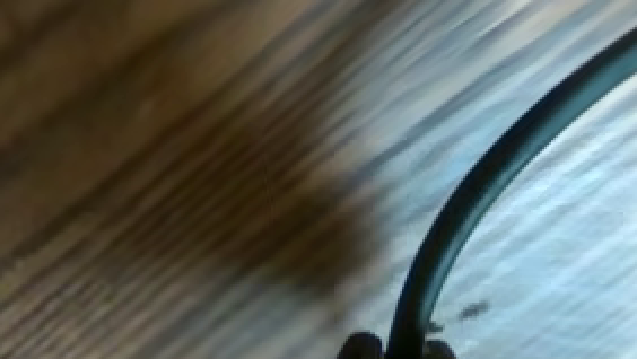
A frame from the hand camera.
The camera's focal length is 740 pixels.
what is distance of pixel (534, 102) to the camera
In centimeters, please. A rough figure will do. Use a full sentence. The distance from the camera to pixel (534, 102) is 10 centimeters.
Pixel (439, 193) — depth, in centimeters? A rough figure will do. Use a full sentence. The depth of pixel (439, 193) is 10 centimeters.
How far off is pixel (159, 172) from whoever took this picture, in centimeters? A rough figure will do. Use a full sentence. The range from the camera to pixel (159, 172) is 10 centimeters.
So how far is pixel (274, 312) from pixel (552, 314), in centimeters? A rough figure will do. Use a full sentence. Measured point to point, pixel (274, 312) and pixel (552, 314) are 4 centimeters apart.
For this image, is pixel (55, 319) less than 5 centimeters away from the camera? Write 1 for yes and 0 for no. 0
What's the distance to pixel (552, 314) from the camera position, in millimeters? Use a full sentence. Pixel (552, 314) sits 116 millimeters from the camera.
